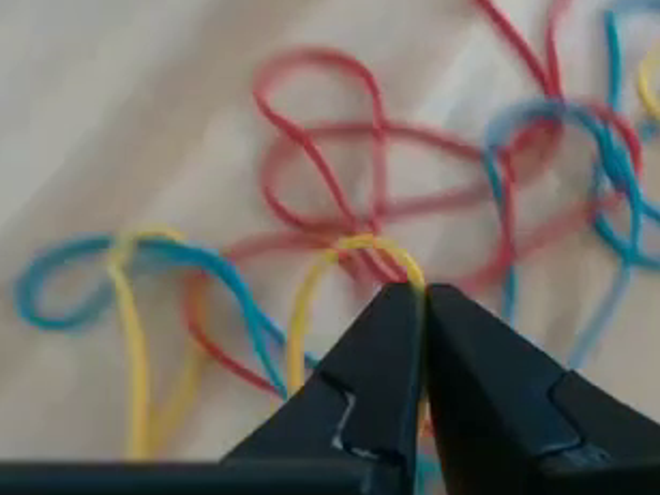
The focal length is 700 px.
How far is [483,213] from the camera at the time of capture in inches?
6.73

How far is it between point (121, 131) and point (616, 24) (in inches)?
5.67

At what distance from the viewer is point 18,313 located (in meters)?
0.166

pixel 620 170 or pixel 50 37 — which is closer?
pixel 620 170

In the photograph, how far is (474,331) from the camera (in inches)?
3.42

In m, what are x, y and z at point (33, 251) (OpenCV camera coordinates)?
(-0.071, 0.001, 0.173)

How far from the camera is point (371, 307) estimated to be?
9.6 centimetres

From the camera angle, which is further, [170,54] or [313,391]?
[170,54]

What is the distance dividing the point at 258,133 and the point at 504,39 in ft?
0.250

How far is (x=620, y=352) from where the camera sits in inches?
6.05

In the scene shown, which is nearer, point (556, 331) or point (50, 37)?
point (556, 331)

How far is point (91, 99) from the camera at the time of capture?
0.193 metres

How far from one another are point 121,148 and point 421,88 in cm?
8.2

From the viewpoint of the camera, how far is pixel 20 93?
0.195 metres

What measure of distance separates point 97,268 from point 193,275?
0.024m

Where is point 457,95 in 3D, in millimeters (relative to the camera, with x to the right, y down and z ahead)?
(35, -42, 188)

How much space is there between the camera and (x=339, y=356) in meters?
0.080
